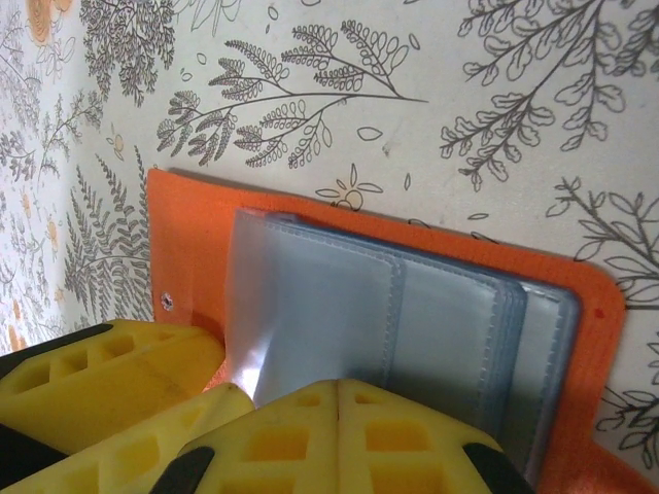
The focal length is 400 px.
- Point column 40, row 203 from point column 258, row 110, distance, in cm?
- ~23 centimeters
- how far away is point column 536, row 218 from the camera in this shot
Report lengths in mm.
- 69 millimeters, roughly.
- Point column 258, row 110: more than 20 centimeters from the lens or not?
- No.
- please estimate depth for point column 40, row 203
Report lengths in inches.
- Roughly 10 inches.
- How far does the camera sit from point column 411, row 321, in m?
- I'd estimate 0.08 meters.
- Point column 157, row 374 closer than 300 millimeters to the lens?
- Yes.
